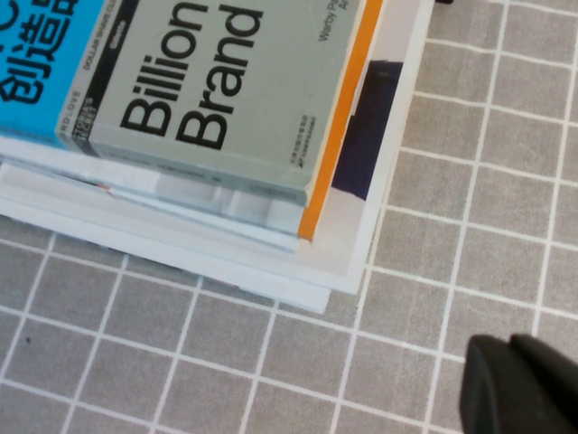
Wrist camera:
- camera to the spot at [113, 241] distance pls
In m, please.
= 0.295
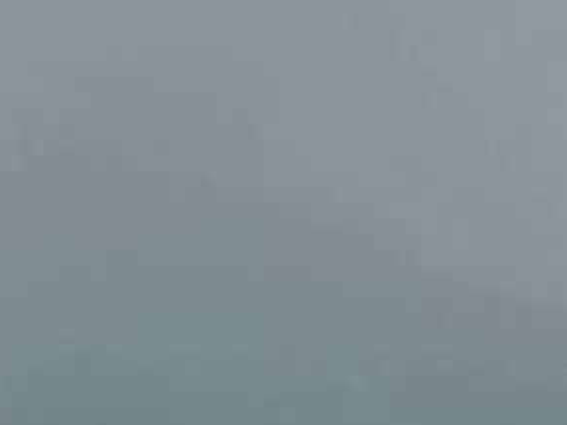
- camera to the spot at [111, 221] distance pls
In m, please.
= 0.603
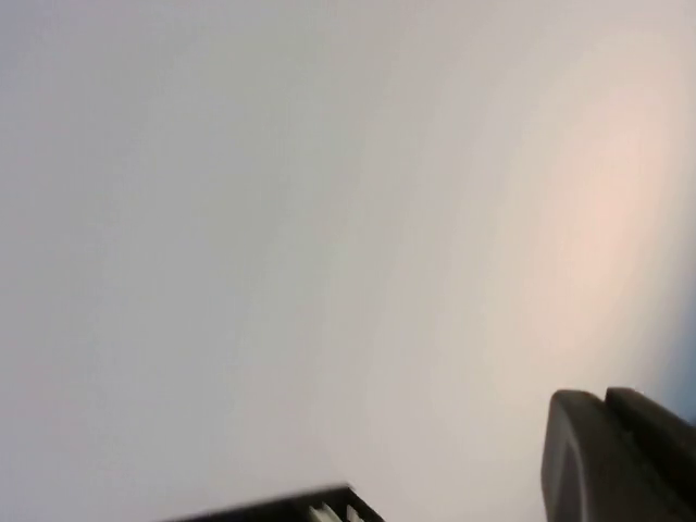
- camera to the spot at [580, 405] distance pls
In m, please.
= 0.103
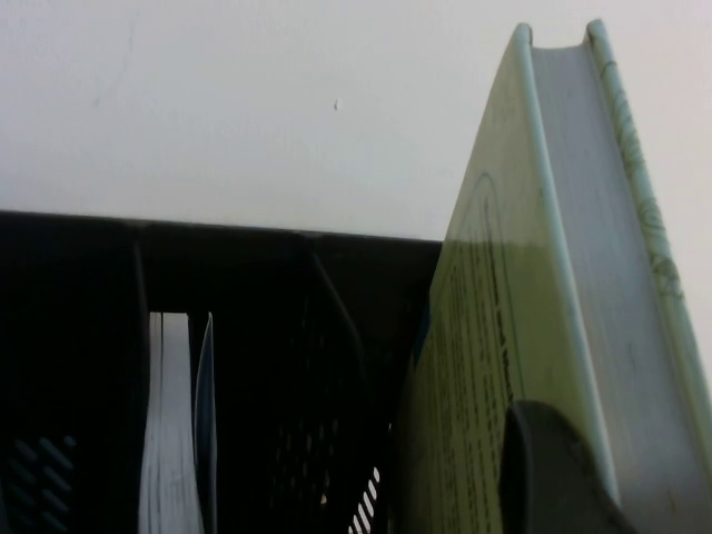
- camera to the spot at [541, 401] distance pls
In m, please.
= 0.112
